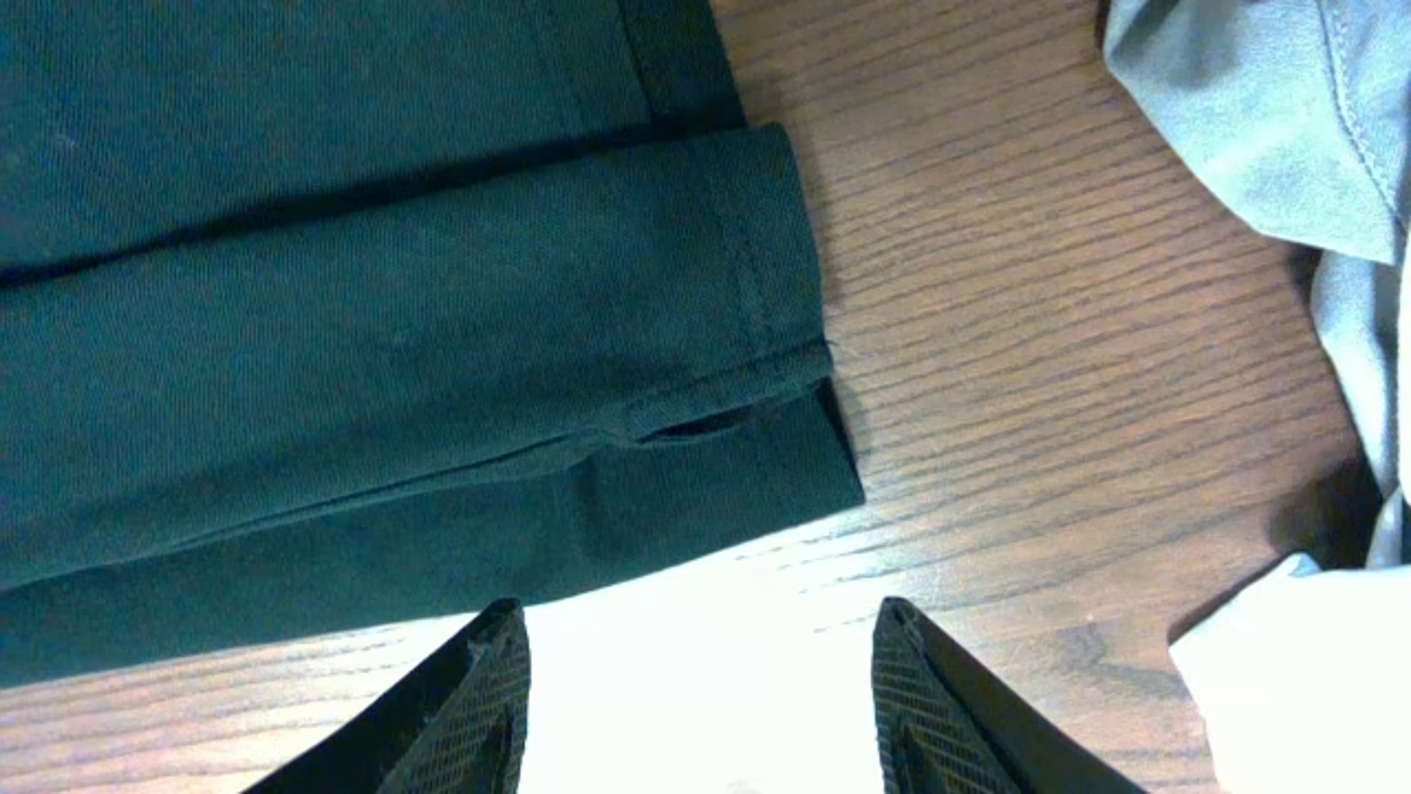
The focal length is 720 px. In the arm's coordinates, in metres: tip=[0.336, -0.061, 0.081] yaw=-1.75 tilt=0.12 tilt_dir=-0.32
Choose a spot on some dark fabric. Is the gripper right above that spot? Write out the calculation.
Dark fabric: pixel (413, 365)
Spot straight below the gripper: (694, 427)
Offset right in the image ≈ -0.068 m
Offset up in the image ≈ 0.016 m
Image right, in the arm's axes = (cos(yaw), sin(yaw)) = (cos(-1.75), sin(-1.75)) = (-0.178, -0.984)
Image up, in the arm's axes = (-sin(yaw), cos(yaw)) = (0.984, -0.178)
Move = offset right × image right + offset up × image up = -0.068 × (-0.178, -0.984) + 0.016 × (0.984, -0.178) = (0.028, 0.064) m
New position = tip + move = (0.336, -0.061) + (0.028, 0.064) = (0.364, 0.003) m
Distance to move = √(0.028² + 0.064²) = 0.070 m
Lined up (within 0.02 m)? 0.070 ≥ 0.02, so no
